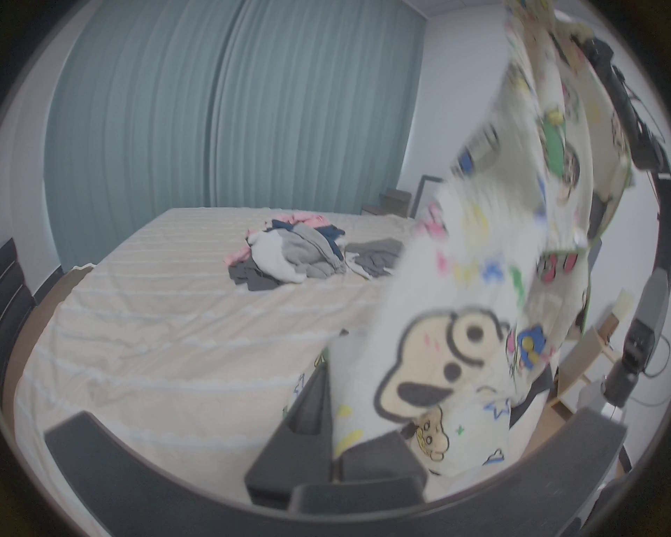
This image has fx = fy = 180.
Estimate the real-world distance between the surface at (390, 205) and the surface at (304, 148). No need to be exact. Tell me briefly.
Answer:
Close to 1.0 m.
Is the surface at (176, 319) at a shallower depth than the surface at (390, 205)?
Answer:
yes
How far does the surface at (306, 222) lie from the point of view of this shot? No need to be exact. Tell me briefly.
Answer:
Maybe 0.6 m.
